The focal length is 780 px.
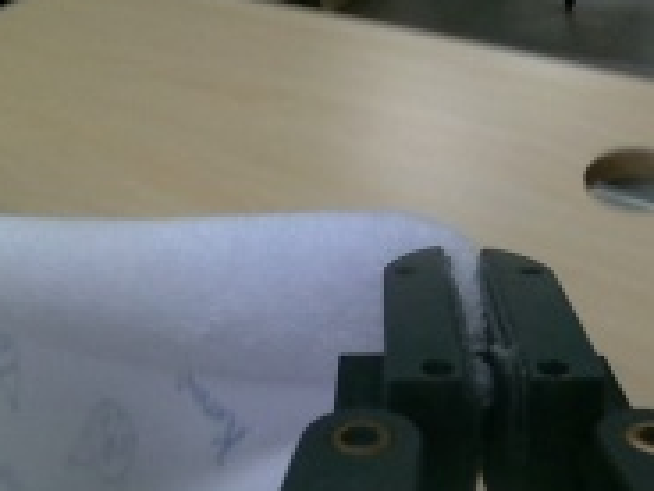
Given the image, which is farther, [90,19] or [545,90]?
[90,19]

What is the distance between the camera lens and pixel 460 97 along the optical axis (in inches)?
17.43

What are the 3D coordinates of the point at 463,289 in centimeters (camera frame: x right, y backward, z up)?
(2.0, -11.1, -0.6)

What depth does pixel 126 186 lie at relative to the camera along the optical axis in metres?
0.44

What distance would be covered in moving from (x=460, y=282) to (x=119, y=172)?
14.39 inches

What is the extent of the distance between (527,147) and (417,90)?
89mm

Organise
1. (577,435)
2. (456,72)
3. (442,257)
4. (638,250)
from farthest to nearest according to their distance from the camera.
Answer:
1. (456,72)
2. (638,250)
3. (442,257)
4. (577,435)

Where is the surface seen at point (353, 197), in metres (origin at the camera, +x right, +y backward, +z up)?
(0.014, -0.390, 0.024)

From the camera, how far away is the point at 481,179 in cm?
38.1

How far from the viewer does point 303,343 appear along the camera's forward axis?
5.41 inches

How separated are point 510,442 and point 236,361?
7.5cm

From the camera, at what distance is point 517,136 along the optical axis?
1.321ft

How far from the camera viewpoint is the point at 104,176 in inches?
17.67

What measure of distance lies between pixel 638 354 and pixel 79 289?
21.1cm

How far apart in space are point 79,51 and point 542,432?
0.57m

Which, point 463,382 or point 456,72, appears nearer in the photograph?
point 463,382

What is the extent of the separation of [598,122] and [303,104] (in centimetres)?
17.2

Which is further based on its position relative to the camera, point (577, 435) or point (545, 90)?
point (545, 90)

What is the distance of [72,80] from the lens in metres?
0.55

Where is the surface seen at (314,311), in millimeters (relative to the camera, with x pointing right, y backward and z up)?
(-2, -136, -12)

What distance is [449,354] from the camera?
0.271 feet

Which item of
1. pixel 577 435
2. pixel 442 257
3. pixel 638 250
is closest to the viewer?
pixel 577 435

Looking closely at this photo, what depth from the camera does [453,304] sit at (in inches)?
3.76
